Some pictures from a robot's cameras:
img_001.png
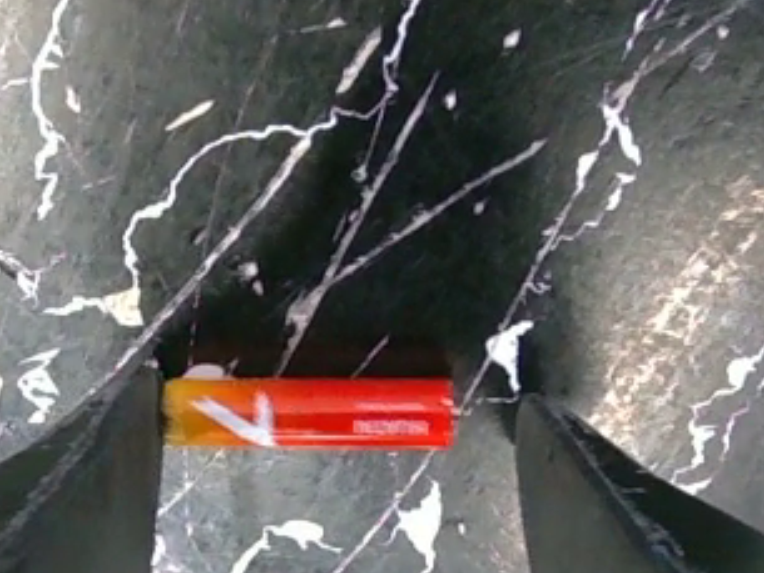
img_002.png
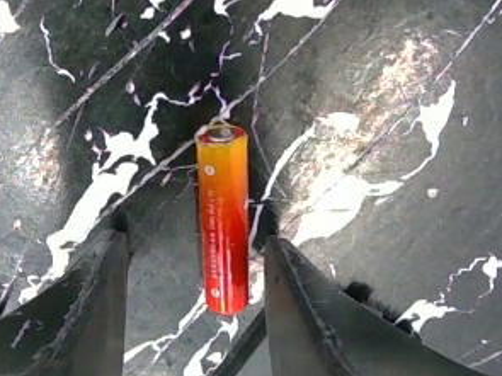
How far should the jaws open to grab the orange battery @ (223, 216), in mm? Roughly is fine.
10

